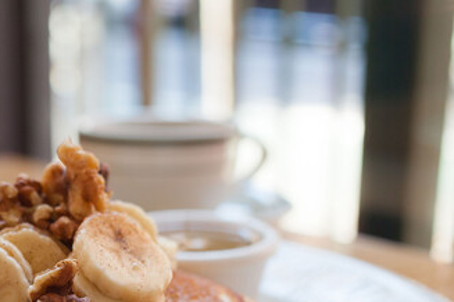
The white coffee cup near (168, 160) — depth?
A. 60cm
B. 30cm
A

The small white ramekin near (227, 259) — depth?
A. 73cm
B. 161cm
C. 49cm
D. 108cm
C

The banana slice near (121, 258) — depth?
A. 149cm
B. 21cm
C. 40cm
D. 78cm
C

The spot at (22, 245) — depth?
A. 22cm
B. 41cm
B

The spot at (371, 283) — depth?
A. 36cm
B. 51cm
B

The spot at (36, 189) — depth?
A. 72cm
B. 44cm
B

